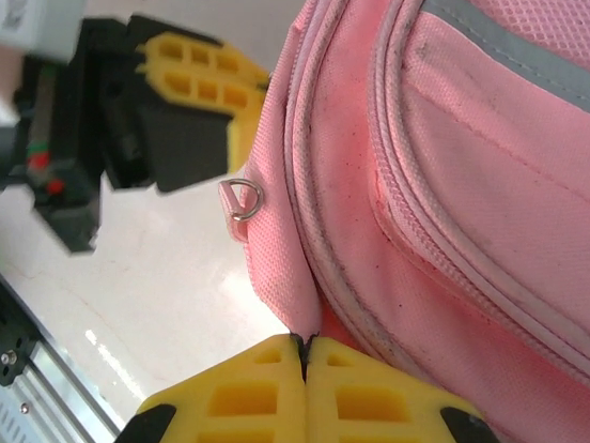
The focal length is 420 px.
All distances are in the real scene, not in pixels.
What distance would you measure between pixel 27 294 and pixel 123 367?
0.143 meters

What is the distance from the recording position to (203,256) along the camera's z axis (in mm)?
323

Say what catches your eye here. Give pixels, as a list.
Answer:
- student bag (517, 198)

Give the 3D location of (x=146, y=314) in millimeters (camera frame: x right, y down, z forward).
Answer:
(-122, 76, 349)

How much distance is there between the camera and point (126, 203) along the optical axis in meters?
0.360

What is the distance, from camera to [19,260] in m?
0.425

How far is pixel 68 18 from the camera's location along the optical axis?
0.408 ft

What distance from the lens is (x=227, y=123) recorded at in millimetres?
164

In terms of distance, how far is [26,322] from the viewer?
0.414 meters

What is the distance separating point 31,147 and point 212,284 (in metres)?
0.200

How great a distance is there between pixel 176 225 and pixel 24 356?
0.736 ft

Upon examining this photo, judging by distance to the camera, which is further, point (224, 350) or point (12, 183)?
point (224, 350)

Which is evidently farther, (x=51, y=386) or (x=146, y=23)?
(x=51, y=386)

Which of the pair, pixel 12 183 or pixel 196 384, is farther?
pixel 12 183

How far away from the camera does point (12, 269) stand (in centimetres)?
43.0

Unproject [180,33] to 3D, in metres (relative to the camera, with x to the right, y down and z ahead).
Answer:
(-0.049, -0.080, 0.176)

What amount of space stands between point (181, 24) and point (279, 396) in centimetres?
33.9

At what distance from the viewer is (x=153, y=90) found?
156 mm
